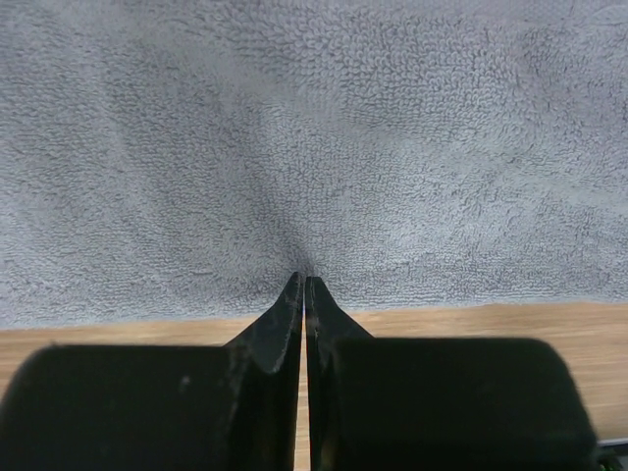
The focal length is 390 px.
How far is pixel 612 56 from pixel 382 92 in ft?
0.235

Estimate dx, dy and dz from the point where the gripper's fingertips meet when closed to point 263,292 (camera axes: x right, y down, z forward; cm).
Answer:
(-1.7, 0.4, 0.4)

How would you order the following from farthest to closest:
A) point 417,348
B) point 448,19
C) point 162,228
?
point 162,228
point 448,19
point 417,348

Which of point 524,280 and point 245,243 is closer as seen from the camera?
point 245,243

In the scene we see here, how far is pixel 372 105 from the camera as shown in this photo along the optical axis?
0.114 metres

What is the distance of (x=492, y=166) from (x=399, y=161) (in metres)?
0.034

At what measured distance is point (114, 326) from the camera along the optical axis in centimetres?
15.6

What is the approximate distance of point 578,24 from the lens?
10.9 cm

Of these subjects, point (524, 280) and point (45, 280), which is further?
point (524, 280)

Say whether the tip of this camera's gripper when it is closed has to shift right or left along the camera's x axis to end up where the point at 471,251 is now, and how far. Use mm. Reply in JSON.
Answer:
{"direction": "right", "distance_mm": 66}

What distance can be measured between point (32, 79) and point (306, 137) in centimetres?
7.3

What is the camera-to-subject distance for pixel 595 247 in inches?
6.36

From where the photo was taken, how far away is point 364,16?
0.100 meters

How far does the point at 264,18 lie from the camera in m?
0.097

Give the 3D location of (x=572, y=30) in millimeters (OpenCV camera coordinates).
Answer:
(74, -60, 110)

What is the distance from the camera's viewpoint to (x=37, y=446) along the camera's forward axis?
0.029m

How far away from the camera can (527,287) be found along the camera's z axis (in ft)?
0.556

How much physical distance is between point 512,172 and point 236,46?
101 millimetres

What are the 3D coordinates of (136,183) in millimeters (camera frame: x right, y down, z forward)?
(-55, -17, 119)

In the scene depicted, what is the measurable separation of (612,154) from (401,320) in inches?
4.17

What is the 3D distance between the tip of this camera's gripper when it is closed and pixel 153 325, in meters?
0.067

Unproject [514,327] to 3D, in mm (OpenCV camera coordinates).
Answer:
(109, 49, 209)

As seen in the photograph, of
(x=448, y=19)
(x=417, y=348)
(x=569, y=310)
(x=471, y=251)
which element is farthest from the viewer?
(x=569, y=310)

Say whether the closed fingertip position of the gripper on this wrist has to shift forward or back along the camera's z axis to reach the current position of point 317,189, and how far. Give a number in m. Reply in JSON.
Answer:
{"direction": "back", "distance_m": 0.020}

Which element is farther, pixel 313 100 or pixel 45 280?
pixel 45 280

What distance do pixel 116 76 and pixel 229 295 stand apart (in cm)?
8.6

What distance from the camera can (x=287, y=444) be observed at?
0.074m
